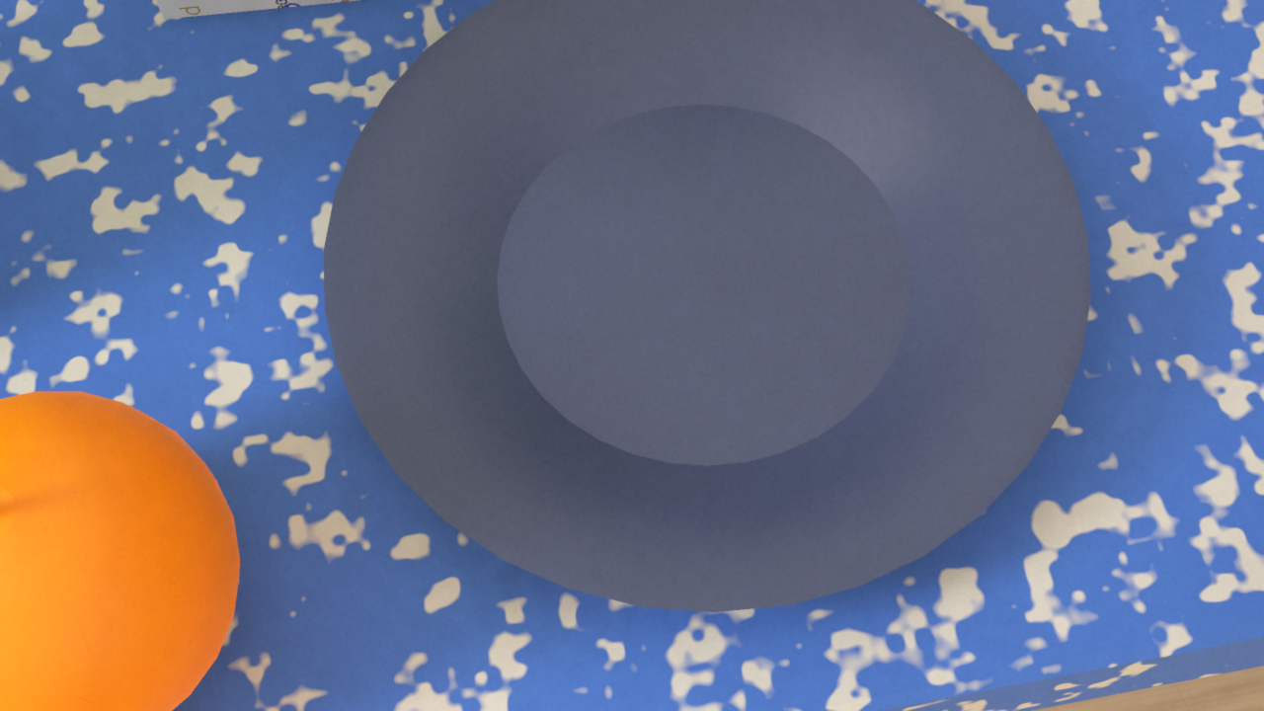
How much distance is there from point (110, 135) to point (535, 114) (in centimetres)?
9.5

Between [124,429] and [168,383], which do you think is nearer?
[124,429]

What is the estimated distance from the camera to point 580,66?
340 millimetres

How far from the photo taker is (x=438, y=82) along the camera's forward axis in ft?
1.09

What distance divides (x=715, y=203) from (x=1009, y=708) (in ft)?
0.39

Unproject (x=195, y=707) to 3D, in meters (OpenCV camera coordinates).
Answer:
(-0.080, 0.065, 0.290)

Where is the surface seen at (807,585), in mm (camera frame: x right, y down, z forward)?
(31, 41, 281)

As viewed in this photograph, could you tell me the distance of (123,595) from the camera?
24.9cm

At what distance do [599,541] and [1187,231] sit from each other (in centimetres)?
14.2

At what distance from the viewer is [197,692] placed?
0.957 feet

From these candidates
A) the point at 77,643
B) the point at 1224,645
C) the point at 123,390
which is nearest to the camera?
the point at 77,643

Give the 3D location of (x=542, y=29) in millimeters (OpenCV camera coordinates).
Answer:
(-19, -70, 341)

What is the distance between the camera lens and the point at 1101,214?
33.3cm

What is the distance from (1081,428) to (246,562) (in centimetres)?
16.4

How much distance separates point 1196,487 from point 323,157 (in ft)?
0.63

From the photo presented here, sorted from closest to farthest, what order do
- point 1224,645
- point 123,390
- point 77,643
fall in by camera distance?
point 77,643 → point 1224,645 → point 123,390

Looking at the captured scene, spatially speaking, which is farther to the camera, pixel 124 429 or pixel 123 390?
pixel 123 390

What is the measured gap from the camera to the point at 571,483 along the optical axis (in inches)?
11.71

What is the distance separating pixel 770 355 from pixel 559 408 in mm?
43

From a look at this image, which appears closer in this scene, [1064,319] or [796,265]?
[1064,319]

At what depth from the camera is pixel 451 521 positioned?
0.29 metres

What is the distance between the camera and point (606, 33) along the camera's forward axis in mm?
342

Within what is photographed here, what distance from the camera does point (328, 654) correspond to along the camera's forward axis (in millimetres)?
294
